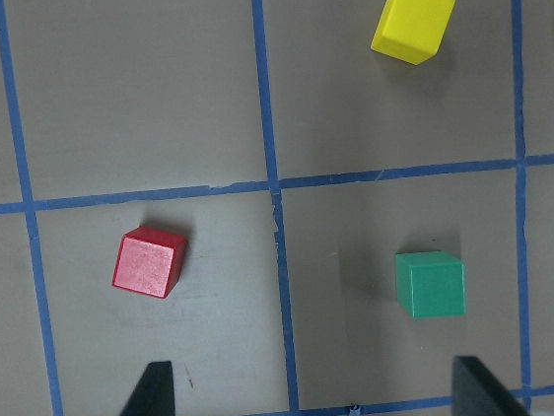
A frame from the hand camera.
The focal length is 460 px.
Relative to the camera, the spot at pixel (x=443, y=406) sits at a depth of 18.8 inches.
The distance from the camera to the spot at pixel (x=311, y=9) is 16.8 inches.
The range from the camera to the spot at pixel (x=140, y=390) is 5.0 inches.
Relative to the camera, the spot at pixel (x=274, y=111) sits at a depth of 17.2 inches.
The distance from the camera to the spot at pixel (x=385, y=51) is 16.5 inches.
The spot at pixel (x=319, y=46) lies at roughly 16.9 inches from the camera.
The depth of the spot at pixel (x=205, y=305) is 18.1 inches.
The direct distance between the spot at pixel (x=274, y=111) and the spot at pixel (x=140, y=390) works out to 13.5 inches.
